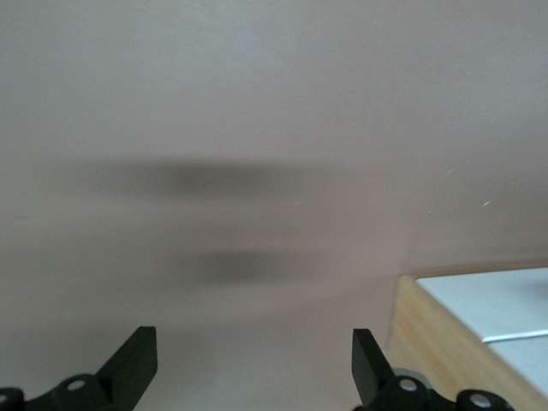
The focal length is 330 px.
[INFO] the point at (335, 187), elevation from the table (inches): 0
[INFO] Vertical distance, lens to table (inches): 12
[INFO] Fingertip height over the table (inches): 6
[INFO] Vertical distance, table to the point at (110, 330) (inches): 0
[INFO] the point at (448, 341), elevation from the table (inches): 3
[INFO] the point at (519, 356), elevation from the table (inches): 5
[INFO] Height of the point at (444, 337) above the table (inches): 3
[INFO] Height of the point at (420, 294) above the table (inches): 1
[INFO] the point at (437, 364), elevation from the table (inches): 3
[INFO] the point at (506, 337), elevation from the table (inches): 4
